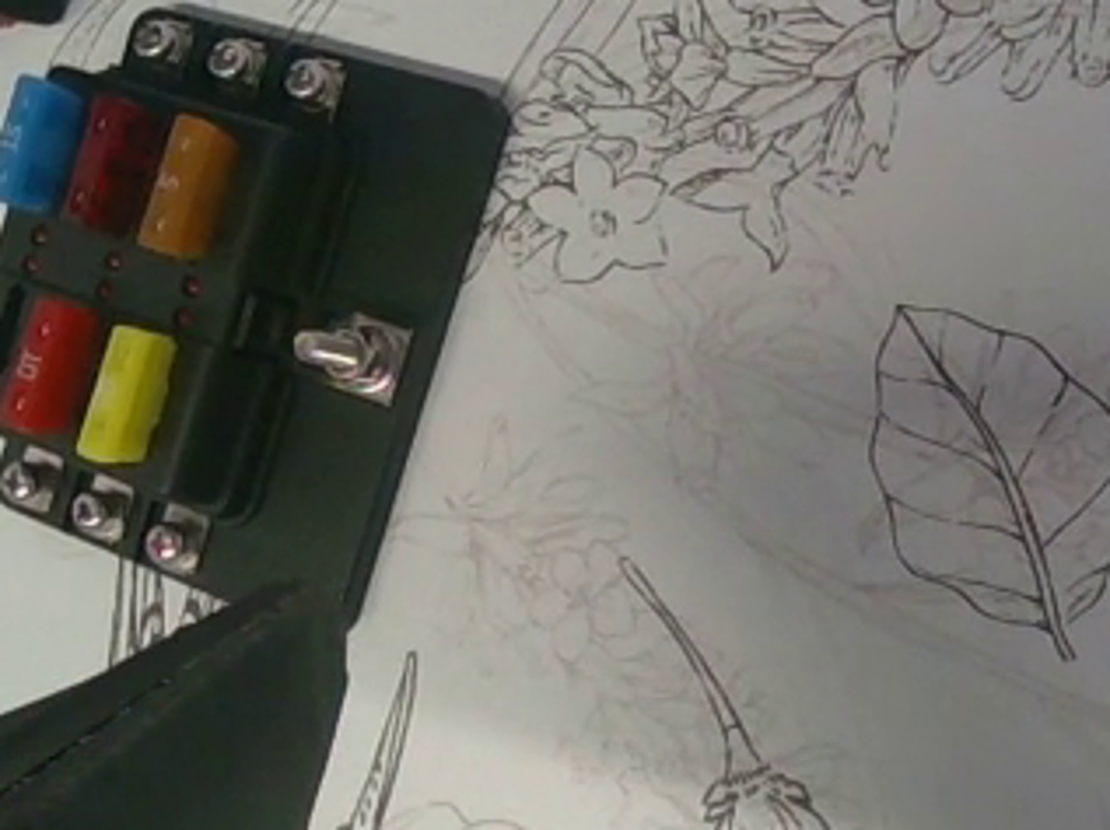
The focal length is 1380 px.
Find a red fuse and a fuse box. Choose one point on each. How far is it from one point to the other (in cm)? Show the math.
Red fuse: pixel (54, 362), depth ≈ 19.5 cm
Fuse box: pixel (246, 204), depth ≈ 19.4 cm
Difference across the image ≈ 3.6 cm
Depth difference = 19.5 − 19.4 = 0.1 cm
Total distance = √(difference across the image² + depth difference²) = √(3.6² + 0.1²) = 3.6 cm
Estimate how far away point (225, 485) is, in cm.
20.4
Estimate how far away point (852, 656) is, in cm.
18.5
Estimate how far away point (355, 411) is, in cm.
20.5
